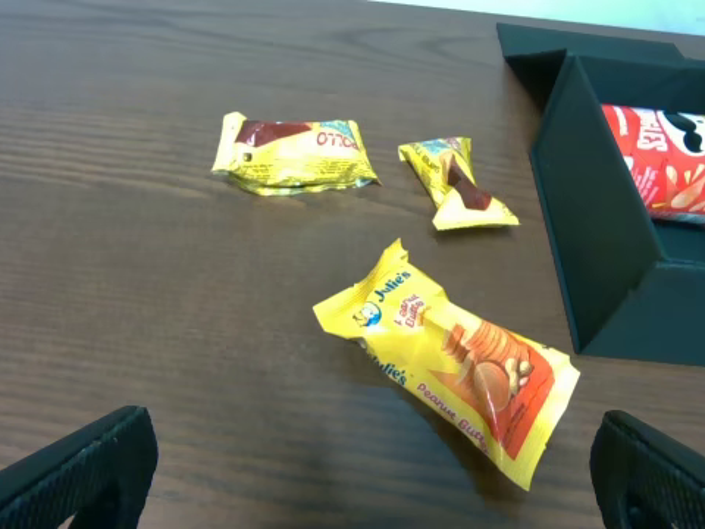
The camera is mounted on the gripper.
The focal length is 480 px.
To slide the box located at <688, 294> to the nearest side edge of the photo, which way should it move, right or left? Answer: Right
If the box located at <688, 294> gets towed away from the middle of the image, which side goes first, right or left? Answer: Right
